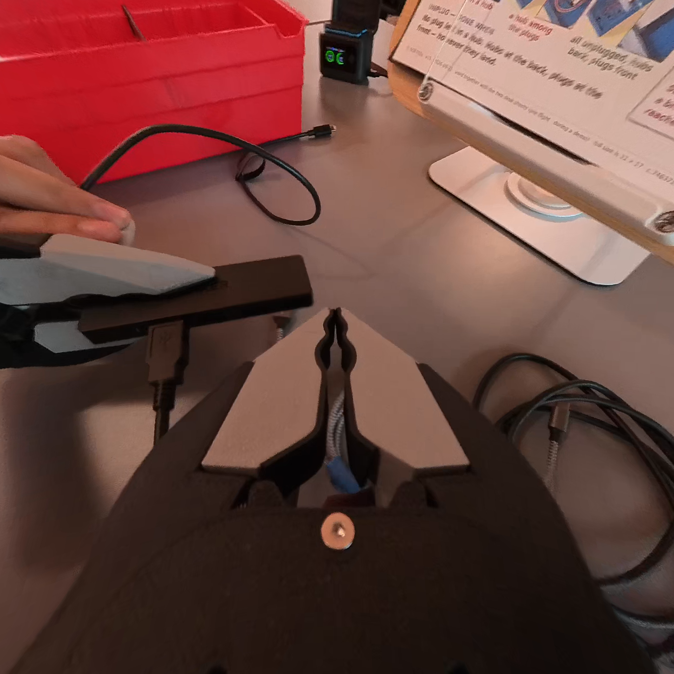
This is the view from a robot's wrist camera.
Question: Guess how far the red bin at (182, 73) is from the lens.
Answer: Approximately 25.5 cm.

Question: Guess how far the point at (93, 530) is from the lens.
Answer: Approximately 15.5 cm.

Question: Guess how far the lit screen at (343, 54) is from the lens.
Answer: Approximately 42.1 cm.

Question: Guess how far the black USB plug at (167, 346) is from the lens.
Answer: Approximately 12.5 cm.

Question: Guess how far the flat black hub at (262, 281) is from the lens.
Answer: Approximately 14.6 cm.

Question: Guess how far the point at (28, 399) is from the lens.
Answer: Approximately 18.8 cm.

